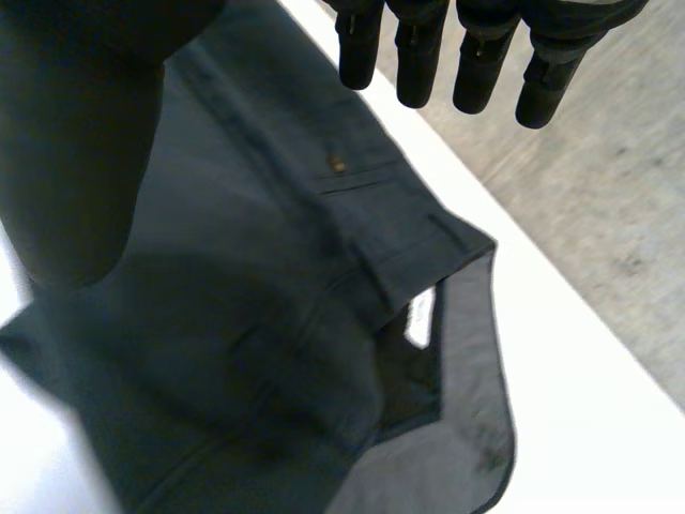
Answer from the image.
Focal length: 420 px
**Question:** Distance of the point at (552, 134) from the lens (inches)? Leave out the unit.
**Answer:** 22.0

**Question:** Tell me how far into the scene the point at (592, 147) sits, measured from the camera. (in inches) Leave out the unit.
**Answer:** 20.7

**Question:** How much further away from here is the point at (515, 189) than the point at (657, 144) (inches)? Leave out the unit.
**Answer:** 5.1

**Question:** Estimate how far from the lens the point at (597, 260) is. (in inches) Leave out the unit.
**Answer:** 21.1

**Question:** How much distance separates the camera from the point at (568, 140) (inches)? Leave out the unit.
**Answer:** 21.5

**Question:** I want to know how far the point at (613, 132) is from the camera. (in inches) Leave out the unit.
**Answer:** 19.9

